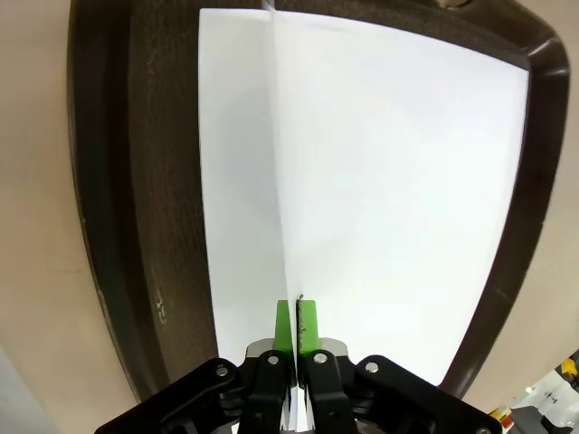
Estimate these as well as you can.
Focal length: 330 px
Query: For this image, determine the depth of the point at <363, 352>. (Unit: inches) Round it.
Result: 9
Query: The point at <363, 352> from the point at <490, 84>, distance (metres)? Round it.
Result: 0.20
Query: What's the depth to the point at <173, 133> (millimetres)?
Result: 133
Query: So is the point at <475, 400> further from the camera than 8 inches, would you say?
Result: Yes
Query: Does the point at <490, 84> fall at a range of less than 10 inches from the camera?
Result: Yes
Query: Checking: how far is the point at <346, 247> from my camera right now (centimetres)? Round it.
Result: 18
